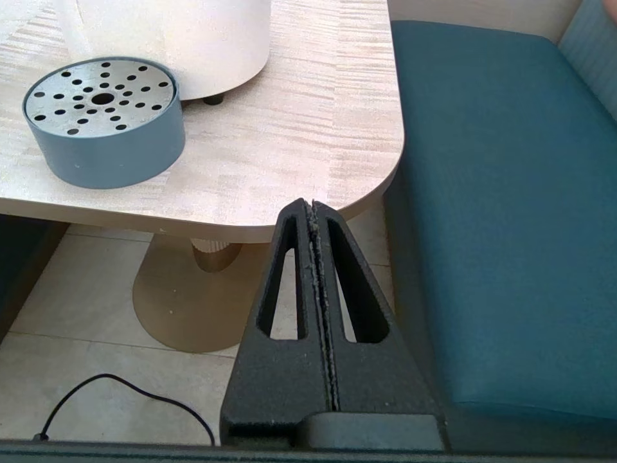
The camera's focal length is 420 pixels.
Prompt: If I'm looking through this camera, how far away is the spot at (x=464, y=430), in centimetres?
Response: about 61.8 cm

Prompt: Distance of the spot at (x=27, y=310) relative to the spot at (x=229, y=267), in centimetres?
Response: about 53.4 cm

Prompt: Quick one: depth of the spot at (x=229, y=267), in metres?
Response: about 1.151 m

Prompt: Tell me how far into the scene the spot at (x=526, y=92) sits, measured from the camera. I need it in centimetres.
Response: about 107.6 cm

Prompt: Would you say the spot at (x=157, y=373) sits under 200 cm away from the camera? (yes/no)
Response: yes

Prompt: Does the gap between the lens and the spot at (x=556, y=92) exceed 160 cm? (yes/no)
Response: no

